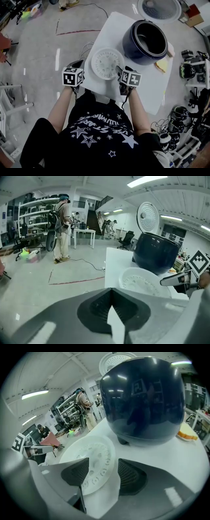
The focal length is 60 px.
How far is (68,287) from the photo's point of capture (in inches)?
34.88

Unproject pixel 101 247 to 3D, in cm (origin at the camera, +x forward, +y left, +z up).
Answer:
(288.1, 16.7, 59.8)

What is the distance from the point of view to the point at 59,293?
2.510 feet

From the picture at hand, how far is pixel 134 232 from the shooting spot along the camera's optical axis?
10.855 feet

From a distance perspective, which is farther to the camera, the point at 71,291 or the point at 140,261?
the point at 71,291

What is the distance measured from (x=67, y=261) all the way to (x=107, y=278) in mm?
1641

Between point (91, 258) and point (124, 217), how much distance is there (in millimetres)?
4141

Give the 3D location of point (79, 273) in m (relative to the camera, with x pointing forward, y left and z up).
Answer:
(1.231, 0.529, -0.288)

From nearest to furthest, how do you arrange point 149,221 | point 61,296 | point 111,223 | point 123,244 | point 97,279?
point 149,221, point 61,296, point 97,279, point 123,244, point 111,223

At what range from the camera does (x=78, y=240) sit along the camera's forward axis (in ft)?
9.099

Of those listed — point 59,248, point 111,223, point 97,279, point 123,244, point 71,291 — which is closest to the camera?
point 71,291

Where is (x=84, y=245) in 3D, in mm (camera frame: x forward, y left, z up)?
(2841, 987, 713)

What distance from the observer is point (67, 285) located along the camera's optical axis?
925mm

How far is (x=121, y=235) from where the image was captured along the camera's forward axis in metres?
4.079

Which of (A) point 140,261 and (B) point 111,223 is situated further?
(B) point 111,223

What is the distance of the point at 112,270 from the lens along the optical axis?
0.300 metres

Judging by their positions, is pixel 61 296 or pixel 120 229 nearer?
pixel 61 296

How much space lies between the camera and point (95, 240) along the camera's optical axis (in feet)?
10.053

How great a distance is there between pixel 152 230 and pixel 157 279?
0.432m

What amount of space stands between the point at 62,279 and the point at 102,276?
80.3 centimetres

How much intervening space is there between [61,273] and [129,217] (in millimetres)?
4747

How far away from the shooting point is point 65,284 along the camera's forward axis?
3.040 ft

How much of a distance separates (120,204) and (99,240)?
314.2 cm
